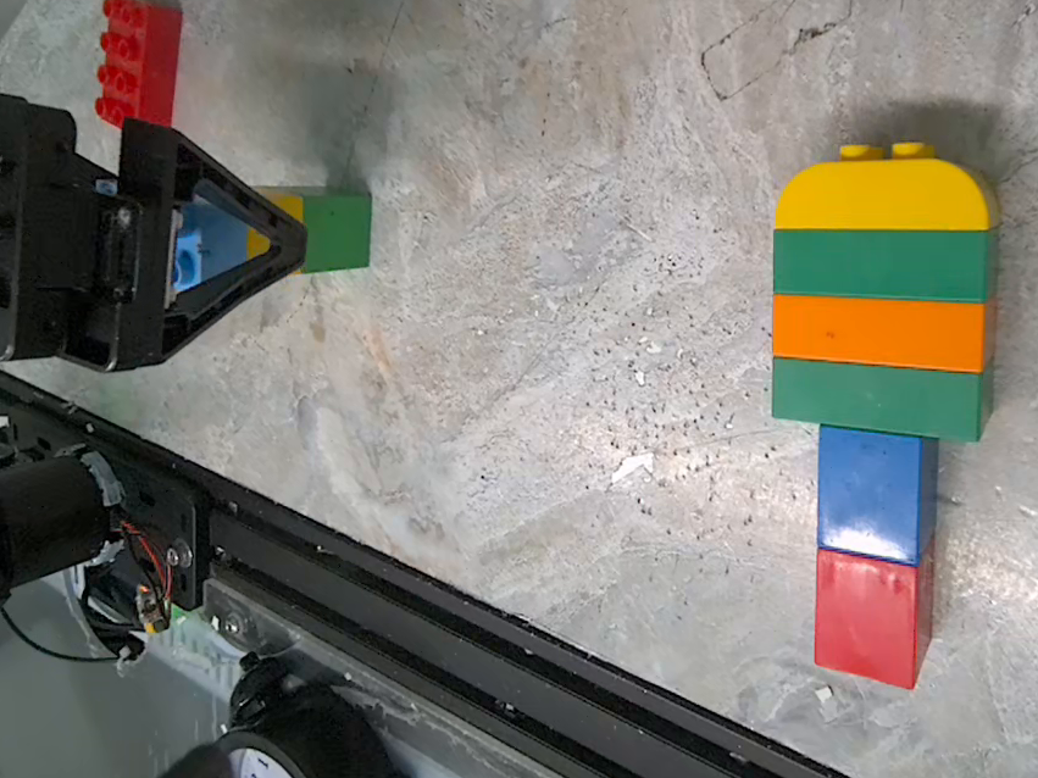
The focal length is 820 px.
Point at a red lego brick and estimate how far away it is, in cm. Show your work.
Location: (873, 606)
Edges: (860, 675), (879, 560)
Apparent size = sqrt((879 - 860)^2 + (675 - 560)^2) = 117 px
True size ≈ 3.7 cm
Depth = focal length * true size / apparent size = 820 * 3.7 / 117 = 25.9 cm
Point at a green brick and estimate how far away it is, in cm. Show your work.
Location: (922, 404)
Edges: (772, 391), (987, 409)
Apparent size = sqrt((987 - 772)^2 + (409 - 391)^2) = 216 px
True size ≈ 6.4 cm
Depth = focal length * true size / apparent size = 820 * 6.4 / 216 = 24.3 cm
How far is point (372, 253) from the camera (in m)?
0.39
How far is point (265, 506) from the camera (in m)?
0.45
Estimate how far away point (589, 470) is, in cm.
34.4
